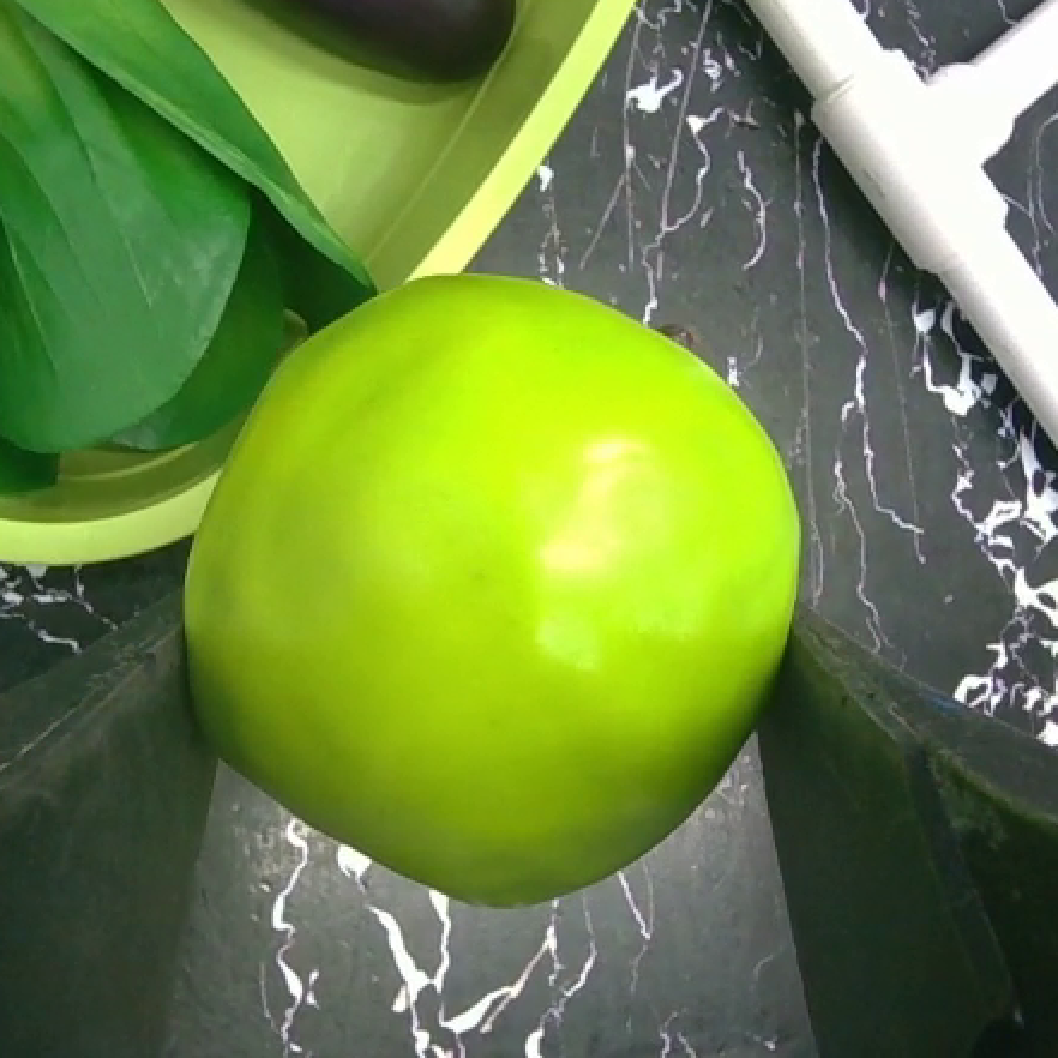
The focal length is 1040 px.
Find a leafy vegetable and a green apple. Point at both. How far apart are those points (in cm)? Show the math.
Leafy vegetable: pixel (85, 221), depth: about 21.3 cm
Green apple: pixel (493, 581), depth: about 10.5 cm
Difference across the image: about 10.8 cm
Depth difference = 21.3 - 10.5 = 10.8 cm
Distance = sqrt(difference across the image^2 + depth difference^2) = sqrt(10.8^2 + 10.8^2) = 15.3 cm
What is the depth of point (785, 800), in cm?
12.9
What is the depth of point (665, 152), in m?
0.339
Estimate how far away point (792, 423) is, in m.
0.349
